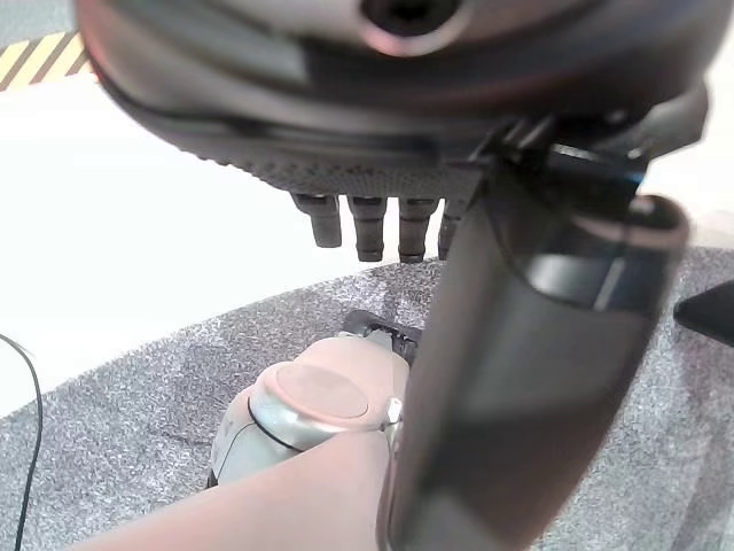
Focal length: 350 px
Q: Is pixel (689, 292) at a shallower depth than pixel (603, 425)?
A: No
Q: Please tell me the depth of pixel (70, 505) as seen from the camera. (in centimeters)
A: 49.9 cm
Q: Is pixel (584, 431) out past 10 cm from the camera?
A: No
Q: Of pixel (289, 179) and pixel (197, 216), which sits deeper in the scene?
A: Pixel (197, 216)
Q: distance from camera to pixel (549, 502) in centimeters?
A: 7.6 cm
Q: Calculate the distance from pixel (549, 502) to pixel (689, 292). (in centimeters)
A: 65.0 cm
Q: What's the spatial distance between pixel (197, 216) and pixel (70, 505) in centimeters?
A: 45.7 cm
